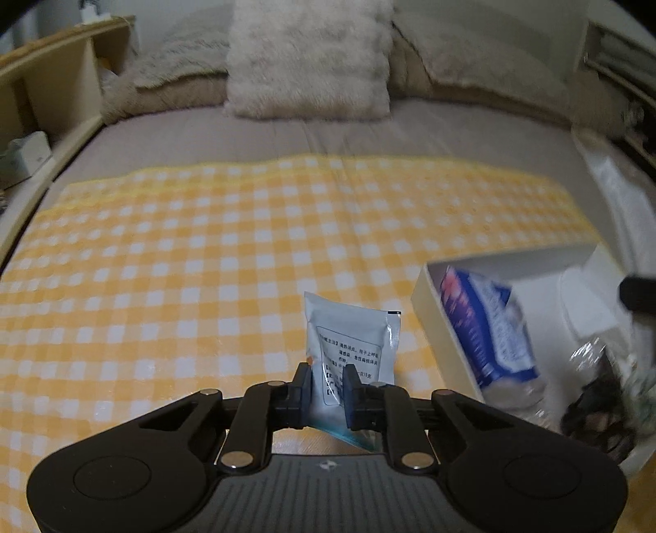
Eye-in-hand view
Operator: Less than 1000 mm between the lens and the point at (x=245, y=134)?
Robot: Yes
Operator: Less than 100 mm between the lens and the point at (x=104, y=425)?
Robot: No
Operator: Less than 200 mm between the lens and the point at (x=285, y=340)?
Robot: No
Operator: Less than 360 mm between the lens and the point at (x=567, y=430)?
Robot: Yes
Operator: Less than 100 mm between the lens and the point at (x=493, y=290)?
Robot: No
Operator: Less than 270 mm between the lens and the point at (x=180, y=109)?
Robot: No
